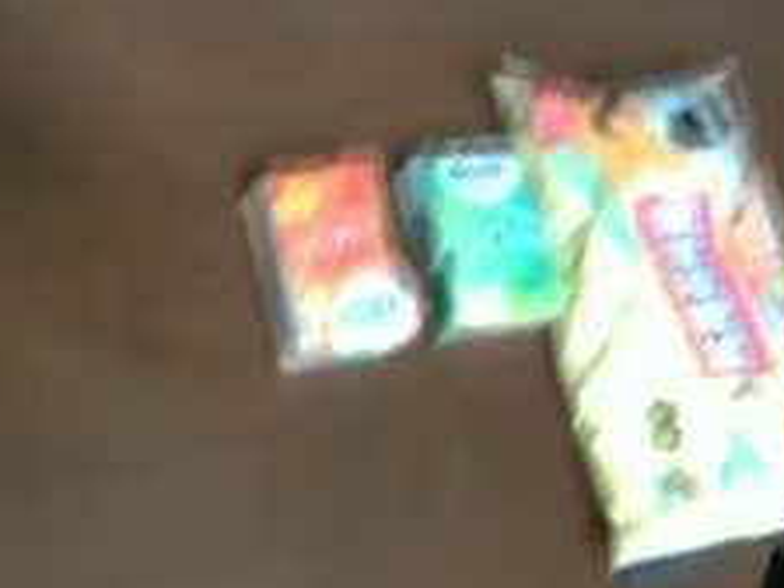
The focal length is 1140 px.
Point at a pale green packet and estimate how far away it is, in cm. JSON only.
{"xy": [474, 225], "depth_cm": 46.1}
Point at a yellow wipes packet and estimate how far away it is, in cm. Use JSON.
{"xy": [715, 432], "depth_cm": 44.4}
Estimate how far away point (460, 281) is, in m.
0.45
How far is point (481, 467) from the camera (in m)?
0.45
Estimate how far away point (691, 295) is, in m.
0.47
